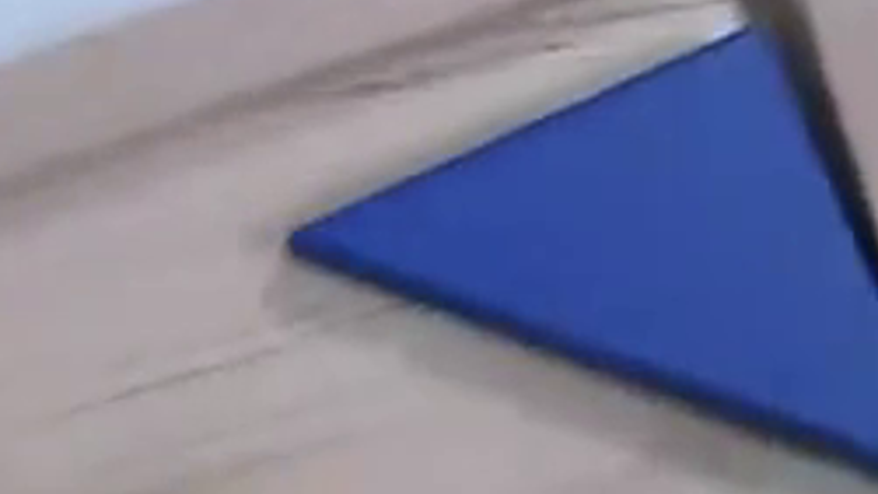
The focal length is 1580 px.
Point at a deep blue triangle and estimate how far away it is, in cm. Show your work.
Pixel: (659, 257)
Opposite edges: (616, 376), (748, 25)
Size in the image = sqrt((748 - 616)**2 + (376 - 25)**2) = 375 px
True size ~ 3.5 cm
Distance = focal length * true size / size in the image = 1580 * 3.5 / 375 = 14.7 cm
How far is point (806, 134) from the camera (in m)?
0.146
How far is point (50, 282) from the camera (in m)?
0.144
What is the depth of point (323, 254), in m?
0.146
